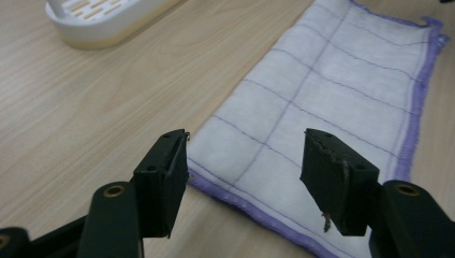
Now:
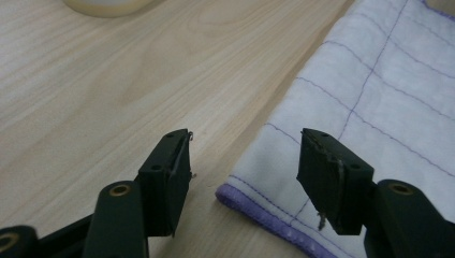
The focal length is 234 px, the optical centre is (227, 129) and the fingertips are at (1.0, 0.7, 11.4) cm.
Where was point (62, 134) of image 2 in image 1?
[58, 137]
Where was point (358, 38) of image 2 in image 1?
[298, 43]
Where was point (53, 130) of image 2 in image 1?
[51, 135]
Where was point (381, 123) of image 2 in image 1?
[316, 109]
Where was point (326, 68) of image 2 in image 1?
[268, 70]
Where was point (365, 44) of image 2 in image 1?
[303, 48]
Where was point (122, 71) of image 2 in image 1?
[105, 88]
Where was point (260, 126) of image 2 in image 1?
[207, 119]
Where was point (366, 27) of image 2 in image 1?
[306, 34]
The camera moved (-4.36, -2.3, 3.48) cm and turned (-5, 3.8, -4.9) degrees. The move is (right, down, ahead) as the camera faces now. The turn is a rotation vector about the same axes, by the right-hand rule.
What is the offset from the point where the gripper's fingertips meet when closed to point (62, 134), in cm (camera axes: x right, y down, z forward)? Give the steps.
Same point in image 1: (58, 137)
Lens distortion: small
Corrected for the turn = (58, 137) rotated by (5, -3.8, 4.9) degrees = (33, 100)
Parallax in y = 100 - 134 = -34 px
Pixels from centre = 100 - 129 = -29 px
Depth = (focal length · move down - pixels from centre · move ahead) / parallax = (234 · (-2.3) - (-29) · 3.48) / (-34) = (-538.2 - (-100.92)) / (-34) = -437.28 / (-34) = 12.9 cm
Right of the camera = (x - centre x) · depth / focal length = (62 - 227) · 12.9 / 234 = -9.1 cm
Down from the camera = (y - centre y) · depth / focal length = (134 - 129) · 12.9 / 234 = 0.3 cm
Offset = (right, down, depth) - fingertips = (-9.1, 0.3, 12.9) - (1.0, 0.7, 11.4) = (-10.1, -0.4, 1.5) cm
Is that point where the fingertips would close? no
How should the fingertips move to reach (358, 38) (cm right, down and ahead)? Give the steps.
Same point in image 1: (298, 43)
Lens distortion: small
Corrected for the turn = (298, 43) rotated by (5, -3.8, 4.9) degrees = (292, 27)
Parallax in x = 292 - 358 = -66 px
Pixels from centre = 292 - 227 = 65 px
Depth = (focal length · move right - pixels from centre · move ahead) / parallax = (234 · (-4.36) - 65 · 3.48) / (-66) = (-1020.24 - 226.2) / (-66) = -1246.44 / (-66) = 18.9 cm
Right of the camera = (x - centre x) · depth / focal length = (358 - 227) · 18.9 / 234 = 10.6 cm
Down from the camera = (y - centre y) · depth / focal length = (38 - 129) · 18.9 / 234 = -7.3 cm
Offset = (right, down, depth) - fingertips = (10.6, -7.3, 18.9) - (1.0, 0.7, 11.4) = (9.6, -8.0, 7.5) cm
Is that point where the fingertips would close? no
